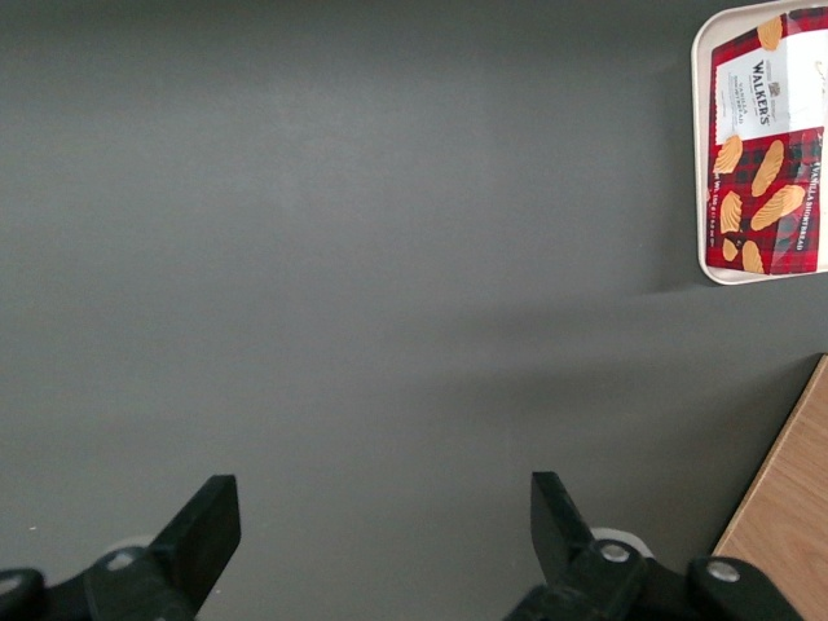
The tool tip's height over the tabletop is 39.0 cm.
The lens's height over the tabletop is 53.8 cm.
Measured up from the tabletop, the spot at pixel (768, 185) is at 7.8 cm.
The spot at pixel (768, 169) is 7.5 cm above the tabletop.
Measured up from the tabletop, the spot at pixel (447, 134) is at 0.0 cm.
